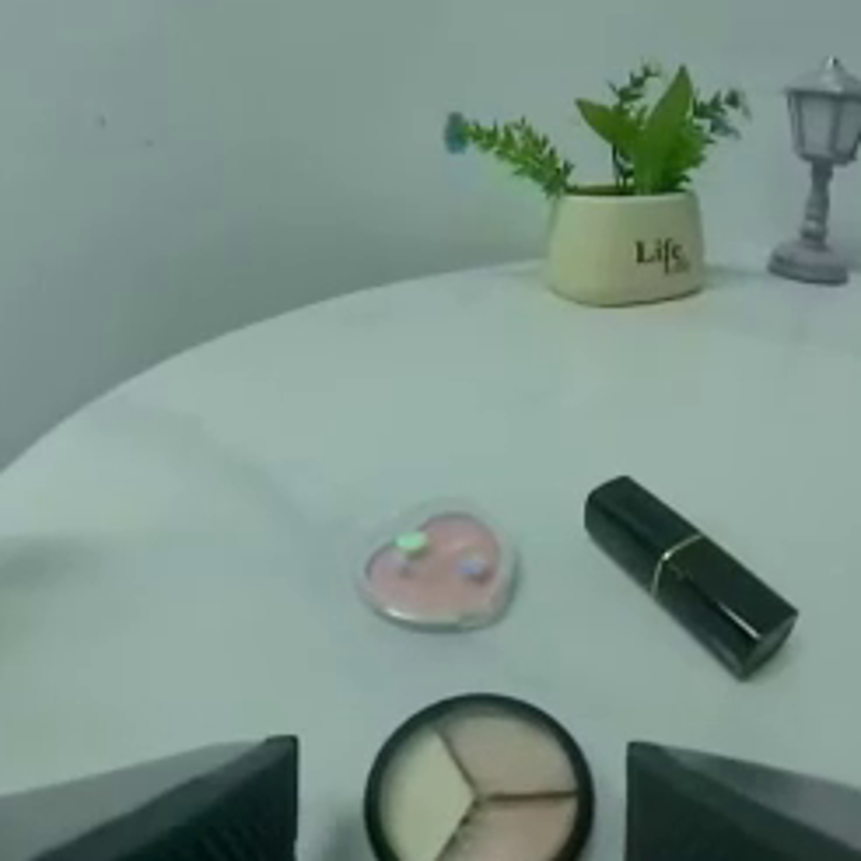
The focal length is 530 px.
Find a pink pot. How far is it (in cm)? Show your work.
Position in the image: (439, 572)
Edges: (365, 570), (509, 570)
Apparent size = 509 − 365 = 144 px
Real size ≈ 5.0 cm
Depth = focal length × real size / apparent size = 530 × 5.0 / 144 = 18.4 cm
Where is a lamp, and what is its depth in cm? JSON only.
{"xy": [831, 166], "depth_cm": 35.7}
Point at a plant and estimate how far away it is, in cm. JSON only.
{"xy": [635, 176], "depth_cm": 35.2}
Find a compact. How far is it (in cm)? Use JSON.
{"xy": [477, 803], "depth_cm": 10.3}
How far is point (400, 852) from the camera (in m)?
0.096
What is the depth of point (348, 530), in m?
0.205
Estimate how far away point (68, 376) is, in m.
0.650
